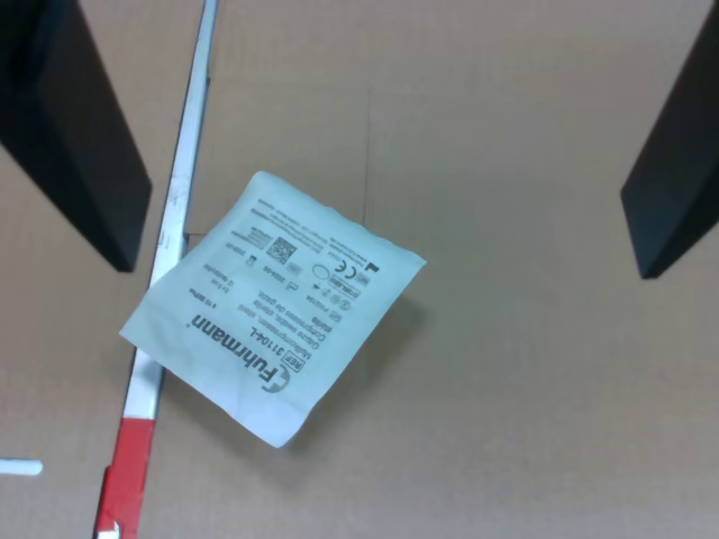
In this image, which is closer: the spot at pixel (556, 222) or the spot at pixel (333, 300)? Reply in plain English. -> The spot at pixel (333, 300) is in front.
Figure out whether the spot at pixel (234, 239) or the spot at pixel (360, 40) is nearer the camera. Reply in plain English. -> The spot at pixel (234, 239), it seems.
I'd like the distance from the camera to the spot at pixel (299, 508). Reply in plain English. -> Roughly 23.7cm from the viewpoint.
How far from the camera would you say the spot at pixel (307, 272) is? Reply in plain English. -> Somewhere near 24.7cm.
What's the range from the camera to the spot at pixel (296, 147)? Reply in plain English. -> 30.4cm, roughly.
